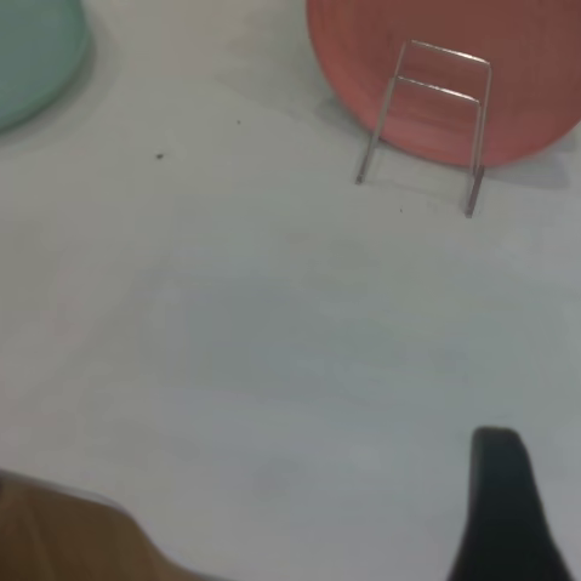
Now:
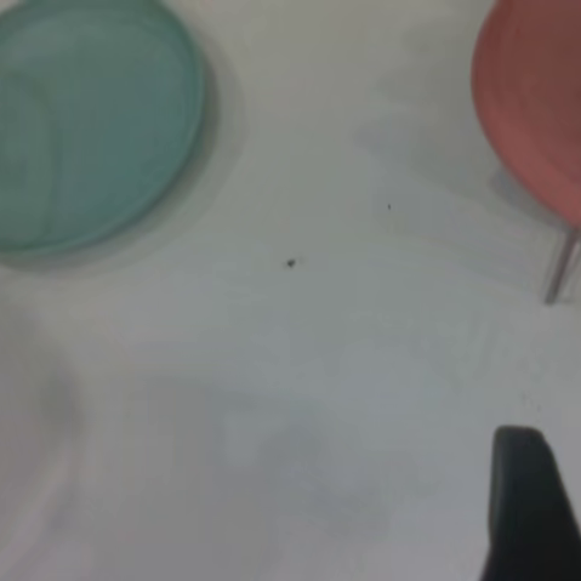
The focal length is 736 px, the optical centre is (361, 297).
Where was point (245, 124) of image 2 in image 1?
[118, 61]
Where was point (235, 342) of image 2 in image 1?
[113, 207]
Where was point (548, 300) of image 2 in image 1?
[357, 180]
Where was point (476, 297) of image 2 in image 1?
[305, 179]
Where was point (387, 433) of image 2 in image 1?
[241, 265]
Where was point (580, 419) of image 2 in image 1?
[381, 252]
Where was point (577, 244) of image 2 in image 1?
[376, 148]
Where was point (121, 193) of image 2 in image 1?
[9, 101]
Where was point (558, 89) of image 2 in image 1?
[361, 29]
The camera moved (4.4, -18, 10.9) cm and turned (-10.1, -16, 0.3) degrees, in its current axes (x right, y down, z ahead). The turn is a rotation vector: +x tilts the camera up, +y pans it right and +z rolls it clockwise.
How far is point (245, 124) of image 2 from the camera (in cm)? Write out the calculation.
Same point in image 1: (118, 61)
Lens distortion: small
Corrected for the turn = (118, 61) rotated by (10.1, 16, -0.3) degrees = (321, -75)
Shift in y = -75 - 124 = -199 px
Pixels from centre = -75 - 297 = -372 px
Depth = (focal length * move down - pixels from centre * move ahead) / shift = (736 * (-18) - (-372) * 10.9) / (-199) = (-13248 - (-4054.8)) / (-199) = -9193.2 / (-199) = 46.2 cm
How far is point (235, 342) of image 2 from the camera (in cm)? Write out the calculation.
Same point in image 1: (113, 207)
Lens distortion: small
Corrected for the turn = (113, 207) rotated by (10.1, 16, -0.3) degrees = (322, 79)
Shift in y = 79 - 342 = -263 px
Pixels from centre = 79 - 297 = -218 px
Depth = (focal length * move down - pixels from centre * move ahead) / shift = (736 * (-18) - (-218) * 10.9) / (-263) = (-13248 - (-2376.2)) / (-263) = -10871.8 / (-263) = 41.3 cm
